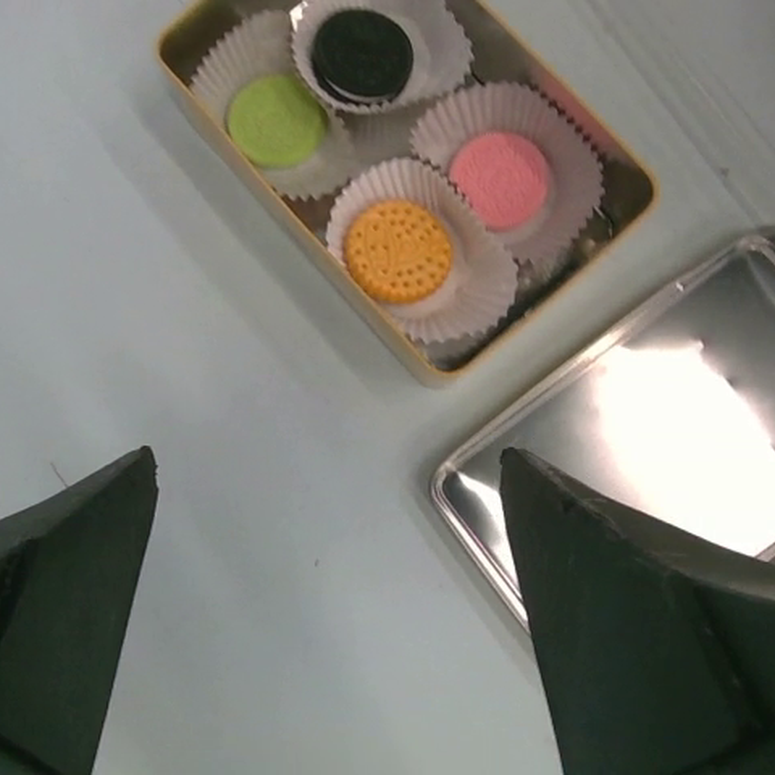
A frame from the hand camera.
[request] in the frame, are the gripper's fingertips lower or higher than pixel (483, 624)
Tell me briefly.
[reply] The gripper's fingertips are higher in the frame.
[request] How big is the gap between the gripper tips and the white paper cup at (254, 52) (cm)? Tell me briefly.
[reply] 22.5 centimeters.
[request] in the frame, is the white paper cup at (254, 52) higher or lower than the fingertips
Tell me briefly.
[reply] In the frame, the white paper cup at (254, 52) appears higher than the fingertips.
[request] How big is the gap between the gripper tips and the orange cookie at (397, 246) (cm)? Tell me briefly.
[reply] 15.2 centimeters.
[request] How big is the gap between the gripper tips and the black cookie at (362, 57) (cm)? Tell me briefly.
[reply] 21.4 centimeters.
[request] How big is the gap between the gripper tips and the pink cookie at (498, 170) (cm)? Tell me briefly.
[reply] 19.0 centimeters.
